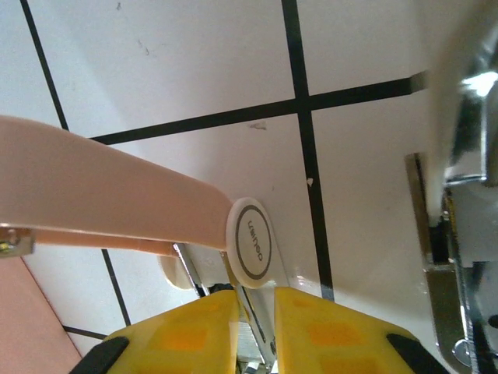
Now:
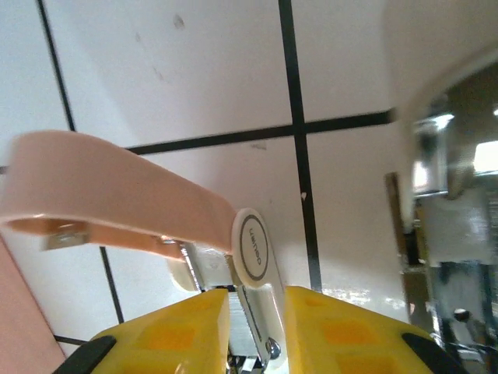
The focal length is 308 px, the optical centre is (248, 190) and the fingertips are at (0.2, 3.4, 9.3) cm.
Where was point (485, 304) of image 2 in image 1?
out of view
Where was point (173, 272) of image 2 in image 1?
[165, 269]
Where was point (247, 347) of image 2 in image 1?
[249, 347]
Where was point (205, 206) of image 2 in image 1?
[195, 200]
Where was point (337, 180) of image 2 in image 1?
[348, 163]
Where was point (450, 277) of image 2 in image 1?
[485, 278]
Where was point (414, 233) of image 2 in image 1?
[442, 227]
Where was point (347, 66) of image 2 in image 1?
[358, 26]
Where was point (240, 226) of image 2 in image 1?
[236, 219]
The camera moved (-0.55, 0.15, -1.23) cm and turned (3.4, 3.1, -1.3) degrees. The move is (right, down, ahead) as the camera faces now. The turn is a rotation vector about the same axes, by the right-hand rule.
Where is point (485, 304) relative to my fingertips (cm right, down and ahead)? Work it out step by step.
In image 1: out of view, so can't triangulate
Depth: about 7.6 cm
Right of the camera = (x - centre x) * depth / focal length = (485 - 248) * 7.6 / 308 = 5.8 cm
Down from the camera = (y - centre y) * depth / focal length = (304 - 190) * 7.6 / 308 = 2.8 cm
Offset = (right, down, depth) - fingertips = (5.8, 2.8, 7.6) - (0.2, 3.4, 9.3) = (5.6, -0.6, -1.7) cm
Between the fingers? no
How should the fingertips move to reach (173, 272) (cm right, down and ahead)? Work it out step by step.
In image 1: (165, 269)
Lens distortion: small
Without the rotation = (165, 269) rotated by (-3.4, -3.1, 1.3) degrees = (143, 288)
Shift in x = 143 - 173 = -30 px
Pixels from centre = 143 - 248 = -105 px
Depth = (focal length * move right - pixels from centre * move ahead) / shift = (308 * (-0.55) - (-105) * (-1.23)) / (-30) = (-169.4 - 129.15) / (-30) = -298.55 / (-30) = 10.0 cm
Right of the camera = (x - centre x) * depth / focal length = (173 - 248) * 10.0 / 308 = -2.4 cm
Down from the camera = (y - centre y) * depth / focal length = (272 - 190) * 10.0 / 308 = 2.7 cm
Offset = (right, down, depth) - fingertips = (-2.4, 2.7, 10.0) - (0.2, 3.4, 9.3) = (-2.6, -0.7, 0.7) cm
Between the fingers? maybe
